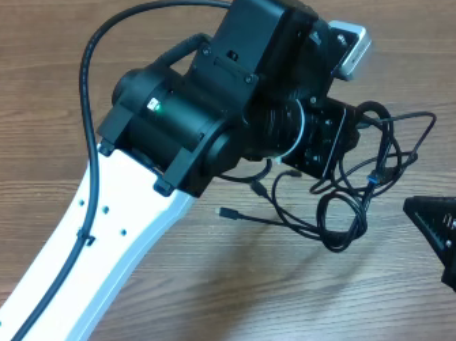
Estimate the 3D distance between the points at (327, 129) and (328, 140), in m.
0.009
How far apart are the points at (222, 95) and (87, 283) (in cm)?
15.5
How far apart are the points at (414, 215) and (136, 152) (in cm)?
32.2
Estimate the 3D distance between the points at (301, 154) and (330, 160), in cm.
2.8
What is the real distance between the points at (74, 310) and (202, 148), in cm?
12.8
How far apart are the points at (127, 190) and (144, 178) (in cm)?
1.4
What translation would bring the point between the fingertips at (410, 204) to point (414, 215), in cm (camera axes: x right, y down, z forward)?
0.2, 1.0, -0.7
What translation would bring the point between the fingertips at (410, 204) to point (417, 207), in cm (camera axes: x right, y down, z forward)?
0.3, 0.2, -1.3
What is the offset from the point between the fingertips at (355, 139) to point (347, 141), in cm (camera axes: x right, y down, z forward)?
-1.0, 0.4, -1.2
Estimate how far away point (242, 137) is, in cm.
41.4
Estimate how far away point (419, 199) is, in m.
0.605
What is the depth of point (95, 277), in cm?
38.5
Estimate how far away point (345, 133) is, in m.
0.517
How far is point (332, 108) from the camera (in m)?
0.511
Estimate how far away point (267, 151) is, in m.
0.499
